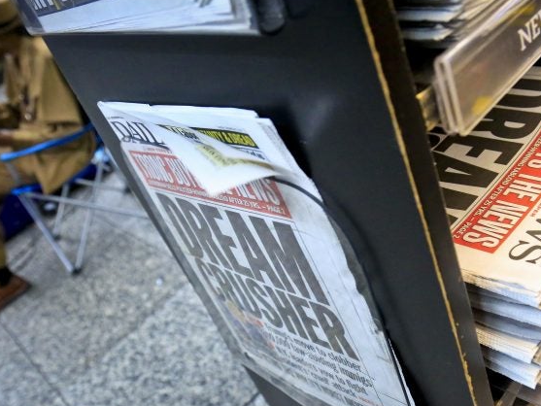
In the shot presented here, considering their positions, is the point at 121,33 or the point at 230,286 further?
the point at 230,286

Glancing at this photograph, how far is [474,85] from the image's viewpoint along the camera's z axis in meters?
0.33

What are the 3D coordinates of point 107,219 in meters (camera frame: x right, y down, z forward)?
(-0.83, 0.08, 2.52)

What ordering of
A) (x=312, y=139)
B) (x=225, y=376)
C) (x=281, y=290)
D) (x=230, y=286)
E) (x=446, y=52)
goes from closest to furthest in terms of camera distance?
(x=446, y=52) < (x=312, y=139) < (x=281, y=290) < (x=230, y=286) < (x=225, y=376)

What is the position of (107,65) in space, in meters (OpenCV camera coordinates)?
(-0.18, -0.15, 0.55)

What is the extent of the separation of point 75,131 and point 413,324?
1874 millimetres

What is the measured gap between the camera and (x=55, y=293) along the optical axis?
217 centimetres

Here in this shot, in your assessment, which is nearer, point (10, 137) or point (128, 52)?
point (128, 52)

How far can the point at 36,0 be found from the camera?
497 millimetres

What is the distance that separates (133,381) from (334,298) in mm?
1271

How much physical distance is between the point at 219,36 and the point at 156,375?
1387mm

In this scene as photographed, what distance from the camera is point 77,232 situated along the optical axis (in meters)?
2.53

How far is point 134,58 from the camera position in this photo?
0.50 metres

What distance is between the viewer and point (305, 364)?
70 centimetres

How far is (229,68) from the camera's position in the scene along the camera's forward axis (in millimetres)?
403

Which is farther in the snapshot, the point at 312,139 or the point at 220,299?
the point at 220,299

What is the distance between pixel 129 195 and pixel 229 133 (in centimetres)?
226

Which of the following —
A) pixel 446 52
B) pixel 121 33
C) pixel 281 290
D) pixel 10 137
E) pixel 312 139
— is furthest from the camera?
pixel 10 137

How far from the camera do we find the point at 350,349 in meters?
0.56

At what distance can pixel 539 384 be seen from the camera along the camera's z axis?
1.67ft

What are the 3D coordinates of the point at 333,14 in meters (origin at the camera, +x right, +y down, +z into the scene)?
(0.04, -0.12, 0.30)

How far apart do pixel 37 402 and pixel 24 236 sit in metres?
1.29

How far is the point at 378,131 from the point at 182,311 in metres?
1.56
